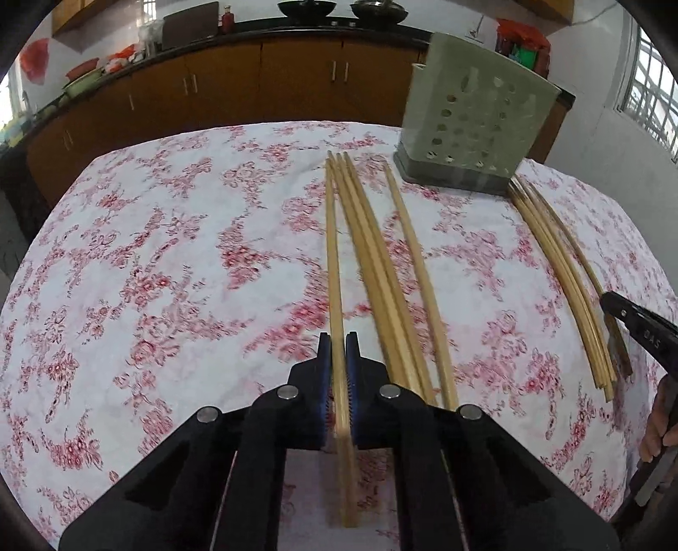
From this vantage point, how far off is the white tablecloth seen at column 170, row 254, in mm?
It's about 158 mm away.
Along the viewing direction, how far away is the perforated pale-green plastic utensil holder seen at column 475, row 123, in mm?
It's about 176 mm away.
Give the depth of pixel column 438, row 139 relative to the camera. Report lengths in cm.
Approximately 19.5 cm.
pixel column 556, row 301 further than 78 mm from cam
yep
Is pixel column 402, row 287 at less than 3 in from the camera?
nope
